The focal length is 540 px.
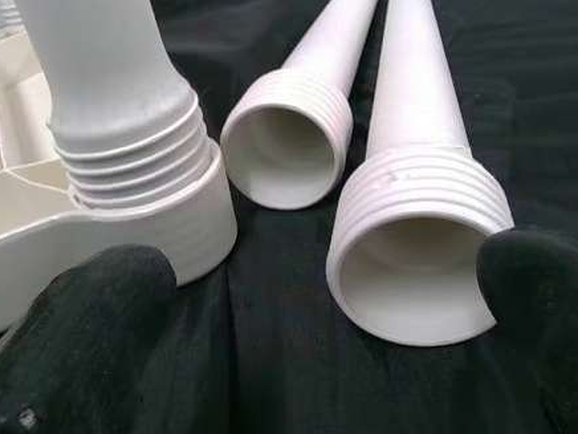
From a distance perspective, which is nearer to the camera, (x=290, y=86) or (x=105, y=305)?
(x=105, y=305)

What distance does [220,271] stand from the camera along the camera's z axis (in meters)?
0.177

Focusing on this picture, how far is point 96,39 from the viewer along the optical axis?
134mm

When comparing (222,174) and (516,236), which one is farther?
(222,174)

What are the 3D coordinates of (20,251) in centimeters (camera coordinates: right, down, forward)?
(-7.8, 1.0, 15.5)

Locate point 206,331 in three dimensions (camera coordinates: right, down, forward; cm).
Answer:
(-2.4, 3.3, 15.5)

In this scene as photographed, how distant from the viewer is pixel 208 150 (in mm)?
172

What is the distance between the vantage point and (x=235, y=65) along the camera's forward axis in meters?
0.320

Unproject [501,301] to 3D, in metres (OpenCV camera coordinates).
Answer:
(0.037, 0.015, 0.094)

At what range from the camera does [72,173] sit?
0.152 metres

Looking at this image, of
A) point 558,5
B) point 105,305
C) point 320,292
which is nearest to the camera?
point 105,305

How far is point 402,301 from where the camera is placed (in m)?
0.150

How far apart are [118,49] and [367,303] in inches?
3.69

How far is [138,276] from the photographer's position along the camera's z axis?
0.087 meters

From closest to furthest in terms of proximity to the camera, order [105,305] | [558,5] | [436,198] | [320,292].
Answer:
[105,305] → [436,198] → [320,292] → [558,5]

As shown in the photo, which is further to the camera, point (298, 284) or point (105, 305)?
point (298, 284)

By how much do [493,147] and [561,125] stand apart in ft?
0.107

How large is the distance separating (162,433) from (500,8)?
340 mm

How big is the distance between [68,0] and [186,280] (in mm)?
87

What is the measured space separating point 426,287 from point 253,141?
0.282 ft

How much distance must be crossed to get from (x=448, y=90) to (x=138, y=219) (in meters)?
0.118

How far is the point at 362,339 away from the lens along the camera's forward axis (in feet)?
0.476

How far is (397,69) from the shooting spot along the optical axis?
21.1 cm
